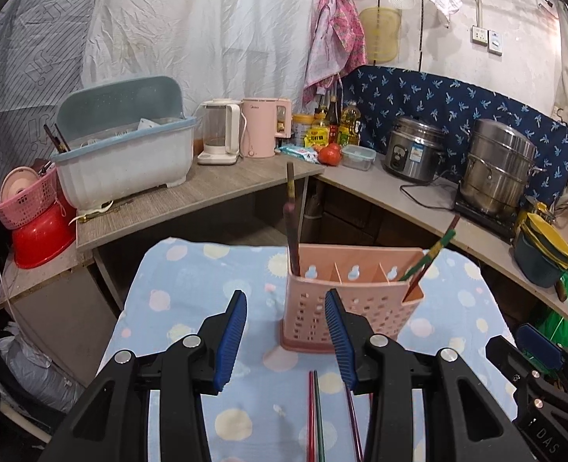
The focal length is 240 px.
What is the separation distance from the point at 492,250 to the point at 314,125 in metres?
0.89

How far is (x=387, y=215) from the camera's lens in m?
0.80

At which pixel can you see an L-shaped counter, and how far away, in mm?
[214,189], 624 mm

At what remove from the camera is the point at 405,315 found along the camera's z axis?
0.937 ft

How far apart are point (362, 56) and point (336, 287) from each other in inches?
53.99

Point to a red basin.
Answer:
(37,232)

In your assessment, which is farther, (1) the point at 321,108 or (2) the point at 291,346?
(1) the point at 321,108

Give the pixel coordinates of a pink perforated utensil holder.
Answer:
(347,303)

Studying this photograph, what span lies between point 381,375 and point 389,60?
4.979 ft

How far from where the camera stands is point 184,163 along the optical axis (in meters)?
0.60

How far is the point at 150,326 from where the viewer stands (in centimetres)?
31.9

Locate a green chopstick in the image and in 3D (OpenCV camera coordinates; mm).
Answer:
(427, 256), at (155, 27, 226)

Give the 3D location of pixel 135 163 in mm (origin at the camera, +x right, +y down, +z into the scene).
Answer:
(-359, -165, 490)

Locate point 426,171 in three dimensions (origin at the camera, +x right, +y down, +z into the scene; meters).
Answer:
(0.603, -0.251, 0.872)

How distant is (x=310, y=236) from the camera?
44.69 inches

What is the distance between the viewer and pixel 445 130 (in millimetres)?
920

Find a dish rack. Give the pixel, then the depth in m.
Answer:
(127, 154), 0.461 m

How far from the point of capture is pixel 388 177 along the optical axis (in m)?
0.93

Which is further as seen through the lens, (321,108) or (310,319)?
(321,108)

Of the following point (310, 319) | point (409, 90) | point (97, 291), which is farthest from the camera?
point (409, 90)

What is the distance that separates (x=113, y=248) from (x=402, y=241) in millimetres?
902

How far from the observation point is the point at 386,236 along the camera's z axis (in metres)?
0.83

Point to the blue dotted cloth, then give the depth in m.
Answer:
(190,291), 0.383 m
